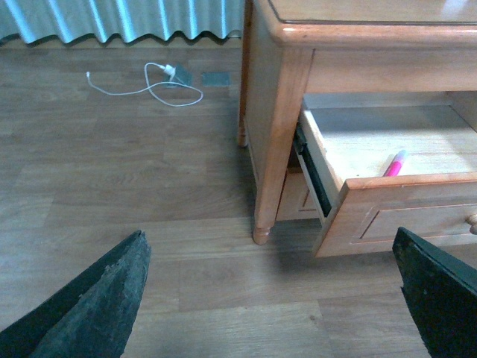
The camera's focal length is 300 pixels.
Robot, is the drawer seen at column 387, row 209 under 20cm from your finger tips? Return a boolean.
False
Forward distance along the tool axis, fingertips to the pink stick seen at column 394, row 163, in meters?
0.334m.
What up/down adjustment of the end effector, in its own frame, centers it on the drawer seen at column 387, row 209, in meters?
0.119m down.
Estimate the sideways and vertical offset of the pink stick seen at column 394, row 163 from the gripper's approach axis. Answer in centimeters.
23.4cm right, 13.6cm down.
